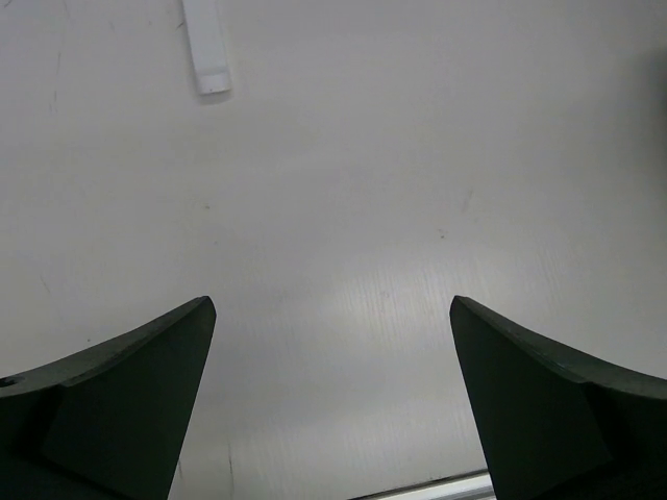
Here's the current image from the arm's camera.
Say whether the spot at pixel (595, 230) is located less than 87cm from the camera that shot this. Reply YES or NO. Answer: YES
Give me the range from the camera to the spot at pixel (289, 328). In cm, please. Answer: 35.0
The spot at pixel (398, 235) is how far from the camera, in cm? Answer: 36.5
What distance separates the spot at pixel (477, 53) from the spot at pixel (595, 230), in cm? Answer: 20.3
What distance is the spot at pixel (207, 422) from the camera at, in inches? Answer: 13.3
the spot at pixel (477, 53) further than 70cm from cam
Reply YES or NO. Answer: NO
